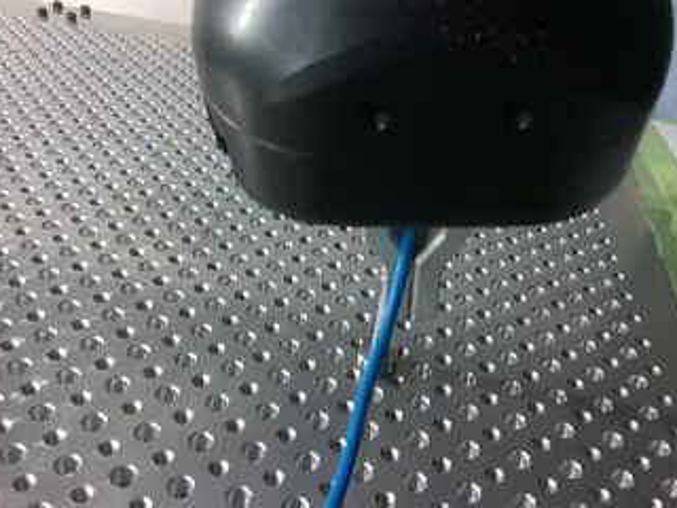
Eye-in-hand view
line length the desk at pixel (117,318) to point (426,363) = 14.1 cm
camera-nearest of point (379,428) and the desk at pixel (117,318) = point (379,428)
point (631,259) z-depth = 38.5 cm
